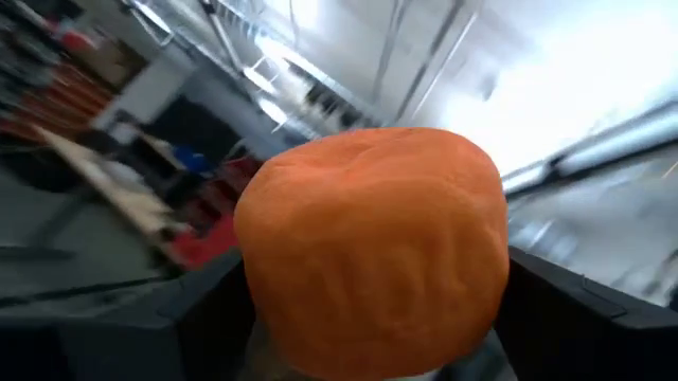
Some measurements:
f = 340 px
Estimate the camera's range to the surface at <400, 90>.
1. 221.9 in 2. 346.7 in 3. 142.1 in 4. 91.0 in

3

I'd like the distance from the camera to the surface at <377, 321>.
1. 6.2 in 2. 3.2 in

2

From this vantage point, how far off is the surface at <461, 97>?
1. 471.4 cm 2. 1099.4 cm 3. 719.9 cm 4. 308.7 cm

4

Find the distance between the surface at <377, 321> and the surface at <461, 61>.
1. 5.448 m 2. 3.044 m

2

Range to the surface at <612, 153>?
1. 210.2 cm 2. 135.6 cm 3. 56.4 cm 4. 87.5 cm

2

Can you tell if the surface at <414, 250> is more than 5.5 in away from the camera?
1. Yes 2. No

2

